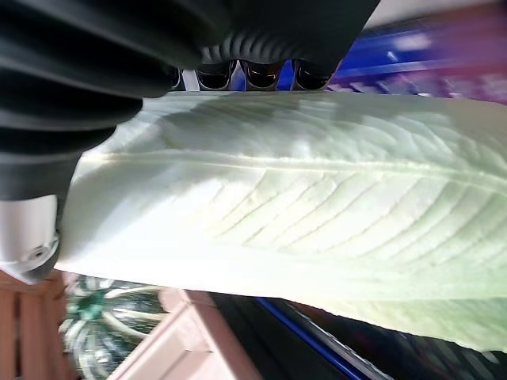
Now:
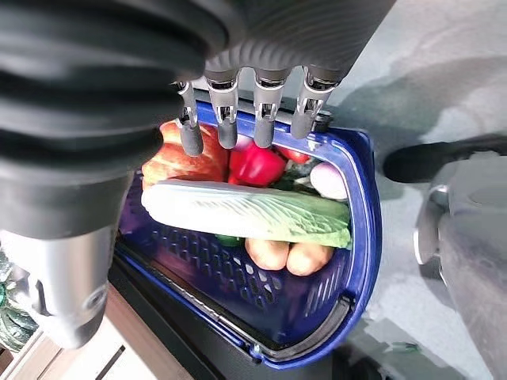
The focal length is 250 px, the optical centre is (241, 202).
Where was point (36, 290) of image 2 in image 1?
moved
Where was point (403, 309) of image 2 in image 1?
out of view
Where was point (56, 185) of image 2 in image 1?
moved
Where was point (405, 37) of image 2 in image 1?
out of view
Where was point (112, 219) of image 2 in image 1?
on the gripper
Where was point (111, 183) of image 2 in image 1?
on the gripper
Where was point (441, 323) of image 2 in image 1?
out of view
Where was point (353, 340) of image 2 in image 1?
out of view
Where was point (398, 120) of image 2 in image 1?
out of view
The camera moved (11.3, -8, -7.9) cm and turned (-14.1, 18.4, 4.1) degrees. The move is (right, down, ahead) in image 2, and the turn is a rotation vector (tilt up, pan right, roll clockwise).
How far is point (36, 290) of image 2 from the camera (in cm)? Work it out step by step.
Match in image 1: it moved, so can't triangulate
Depth ≈ 6.6 cm
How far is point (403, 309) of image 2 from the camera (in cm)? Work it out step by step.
Match in image 1: out of view, so can't triangulate
Depth ≈ 63.6 cm
